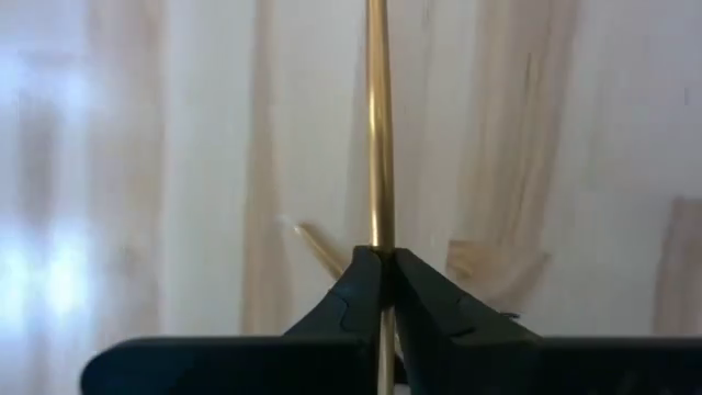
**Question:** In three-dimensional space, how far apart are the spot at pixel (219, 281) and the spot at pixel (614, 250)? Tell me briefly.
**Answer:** About 16.2 centimetres.

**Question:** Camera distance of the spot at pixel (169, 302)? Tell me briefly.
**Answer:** Roughly 17.2 centimetres from the viewpoint.

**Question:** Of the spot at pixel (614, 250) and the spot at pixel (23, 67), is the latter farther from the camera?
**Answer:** Yes.

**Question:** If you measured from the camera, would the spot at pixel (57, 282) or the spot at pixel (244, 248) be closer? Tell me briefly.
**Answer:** The closer one is the spot at pixel (244, 248).

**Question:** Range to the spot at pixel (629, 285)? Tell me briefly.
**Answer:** The depth is 12.8 centimetres.

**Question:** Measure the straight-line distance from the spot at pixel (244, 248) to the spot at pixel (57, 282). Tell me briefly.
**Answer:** It comes to 11.2 centimetres.

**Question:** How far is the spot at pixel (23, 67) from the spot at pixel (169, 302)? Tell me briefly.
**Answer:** Best guess: 13.5 centimetres.

